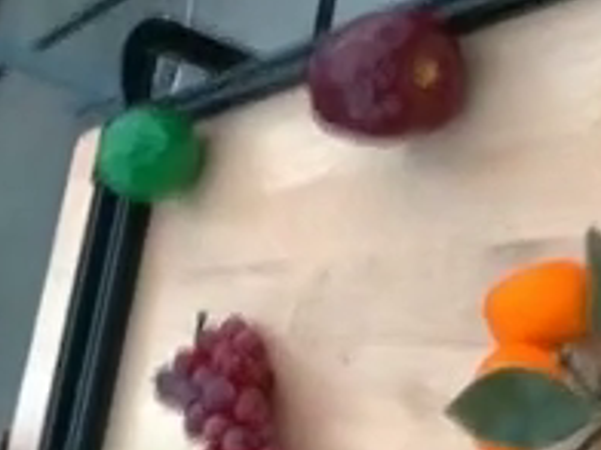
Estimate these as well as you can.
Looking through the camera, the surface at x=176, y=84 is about 30 inches away.
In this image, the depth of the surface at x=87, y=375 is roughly 29 inches.
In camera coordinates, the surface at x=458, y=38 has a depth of 20 inches.
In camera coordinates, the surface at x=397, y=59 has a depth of 18 inches.
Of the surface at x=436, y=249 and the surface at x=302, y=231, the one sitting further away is the surface at x=302, y=231.
